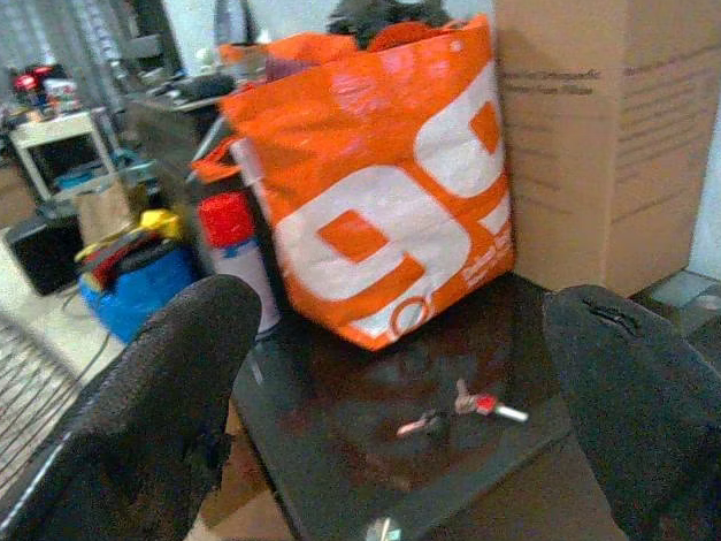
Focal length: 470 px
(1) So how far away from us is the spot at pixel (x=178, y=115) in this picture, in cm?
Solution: I'd say 79.6 cm.
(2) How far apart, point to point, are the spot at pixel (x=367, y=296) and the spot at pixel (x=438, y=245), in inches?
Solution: It's about 4.0 in.
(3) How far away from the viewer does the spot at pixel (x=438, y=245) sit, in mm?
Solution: That's 539 mm.
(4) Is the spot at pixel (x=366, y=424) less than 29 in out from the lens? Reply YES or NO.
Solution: YES
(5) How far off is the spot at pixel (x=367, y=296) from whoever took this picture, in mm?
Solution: About 527 mm from the camera.
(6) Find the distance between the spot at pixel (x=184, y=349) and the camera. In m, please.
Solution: About 0.072 m from the camera.
